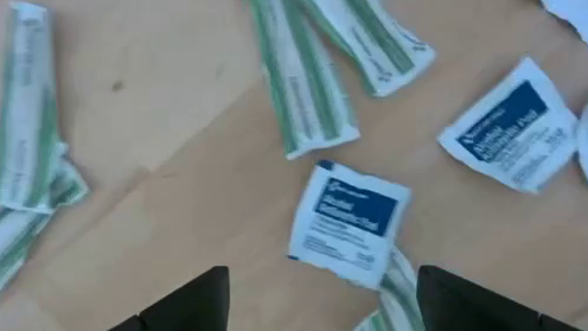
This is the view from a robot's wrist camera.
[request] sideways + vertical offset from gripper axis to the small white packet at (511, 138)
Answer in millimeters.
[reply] right: 90 millimeters; up: 28 millimeters
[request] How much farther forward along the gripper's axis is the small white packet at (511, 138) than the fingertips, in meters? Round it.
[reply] 0.07 meters
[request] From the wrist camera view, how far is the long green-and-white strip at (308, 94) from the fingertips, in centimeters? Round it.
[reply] 9 centimeters
